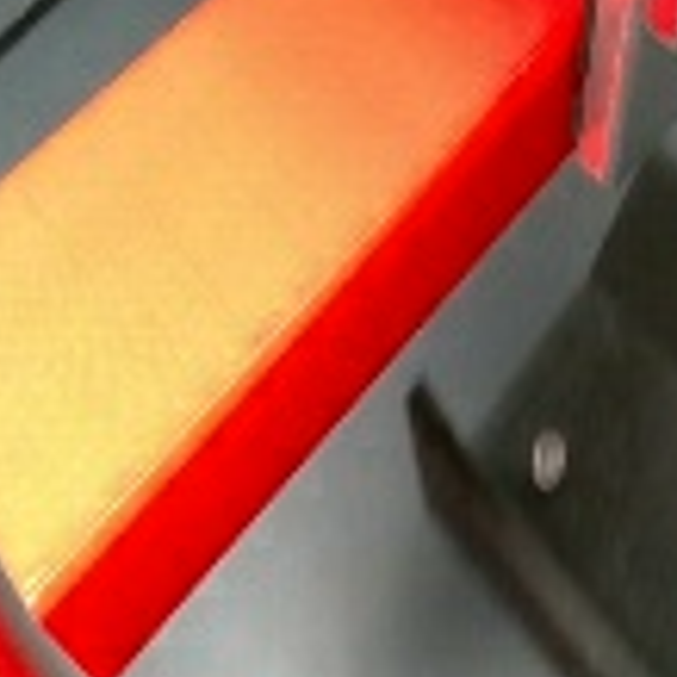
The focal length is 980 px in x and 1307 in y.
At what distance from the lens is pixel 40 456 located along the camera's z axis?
0.383ft

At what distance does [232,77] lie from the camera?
13.5 centimetres

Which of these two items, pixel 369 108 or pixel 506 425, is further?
pixel 506 425

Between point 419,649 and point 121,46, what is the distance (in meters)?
0.200

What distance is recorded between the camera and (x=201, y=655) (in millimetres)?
300

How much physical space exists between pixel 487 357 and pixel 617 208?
0.055 metres

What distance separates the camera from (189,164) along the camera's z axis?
0.429 feet

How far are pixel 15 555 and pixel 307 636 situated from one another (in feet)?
0.632

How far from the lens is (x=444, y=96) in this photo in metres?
0.130

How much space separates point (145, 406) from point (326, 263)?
0.025 meters

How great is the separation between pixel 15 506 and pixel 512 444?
203mm

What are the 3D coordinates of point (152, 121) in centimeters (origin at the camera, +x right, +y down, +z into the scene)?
(-2.5, -2.2, 13.4)

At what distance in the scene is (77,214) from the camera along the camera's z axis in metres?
0.130

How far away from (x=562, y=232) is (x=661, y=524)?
0.266 ft

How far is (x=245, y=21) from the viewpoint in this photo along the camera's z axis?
0.139 meters

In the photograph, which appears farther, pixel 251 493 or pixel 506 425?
pixel 506 425

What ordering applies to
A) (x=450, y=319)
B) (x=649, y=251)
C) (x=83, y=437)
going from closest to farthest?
(x=83, y=437)
(x=649, y=251)
(x=450, y=319)

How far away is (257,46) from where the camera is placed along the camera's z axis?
13.7 centimetres

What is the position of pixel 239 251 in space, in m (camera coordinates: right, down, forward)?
(-0.012, -0.008, 0.125)

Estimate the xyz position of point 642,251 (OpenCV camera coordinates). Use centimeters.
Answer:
(9.5, -2.0, 29.4)

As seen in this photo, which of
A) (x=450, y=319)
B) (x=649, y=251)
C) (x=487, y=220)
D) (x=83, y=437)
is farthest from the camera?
(x=450, y=319)

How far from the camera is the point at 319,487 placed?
31.0 centimetres

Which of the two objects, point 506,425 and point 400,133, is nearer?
point 400,133
